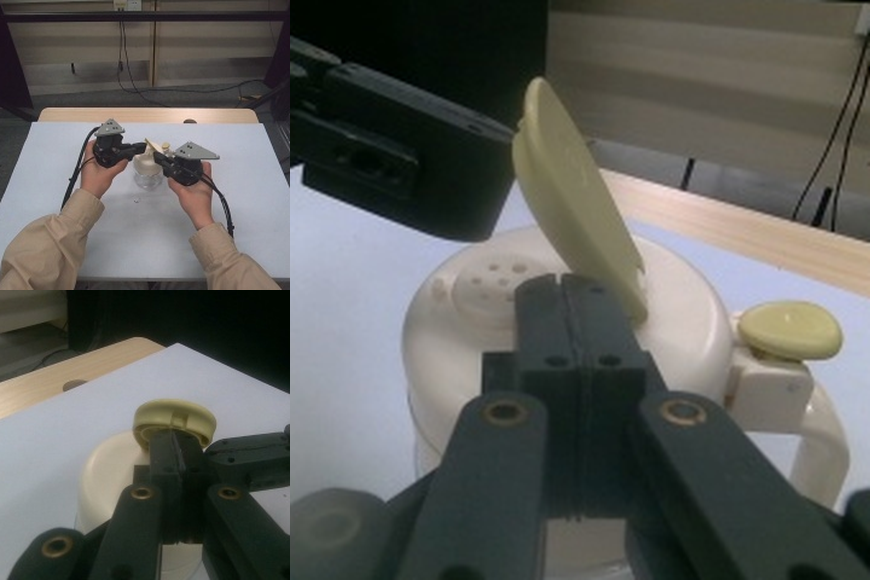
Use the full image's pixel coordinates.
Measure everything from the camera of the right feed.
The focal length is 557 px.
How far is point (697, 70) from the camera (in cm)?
141.6
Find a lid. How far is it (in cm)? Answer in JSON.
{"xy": [480, 313], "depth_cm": 11.0}
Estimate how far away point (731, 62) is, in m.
1.35
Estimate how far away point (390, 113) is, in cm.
10.5
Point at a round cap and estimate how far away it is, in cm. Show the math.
Position in the image: (789, 330)
Edges: (738, 330), (840, 330)
Span in the image = 840 − 738 = 102 px
True span ≈ 2.2 cm
Distance from the camera = focal length × true span / span in the image = 557 × 2.2 / 102 = 12.0 cm
